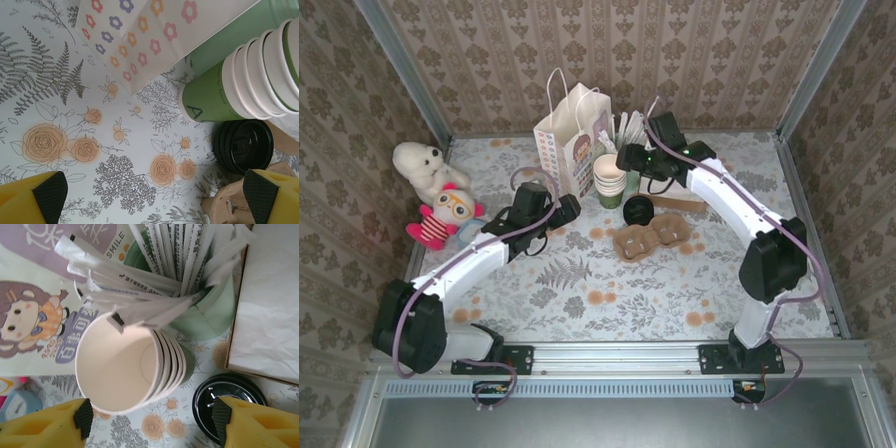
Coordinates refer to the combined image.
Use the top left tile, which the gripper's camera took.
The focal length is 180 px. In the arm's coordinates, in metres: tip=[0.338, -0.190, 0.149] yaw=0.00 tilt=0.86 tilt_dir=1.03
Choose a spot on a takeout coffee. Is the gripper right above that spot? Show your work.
Takeout coffee: at (208, 97)
Spot straight below the gripper: (94, 169)
Offset right in the image ≈ 0.120 m
Offset up in the image ≈ 0.085 m
Image right, in the arm's axes = (cos(yaw), sin(yaw)) = (cos(0.00), sin(0.00)) = (1.000, 0.000)
Image up, in the arm's axes = (-sin(yaw), cos(yaw)) = (0.000, 1.000)
Move = offset right × image right + offset up × image up = 0.120 × (1.000, 0.000) + 0.085 × (0.000, 1.000) = (0.120, 0.085) m
Goal = tip + move = (0.338, -0.190) + (0.120, 0.085) = (0.458, -0.105) m
Distance to move = √(0.120² + 0.085²) = 0.147 m
Lined up (within 0.02 m)? 0.147 ≥ 0.02, so no
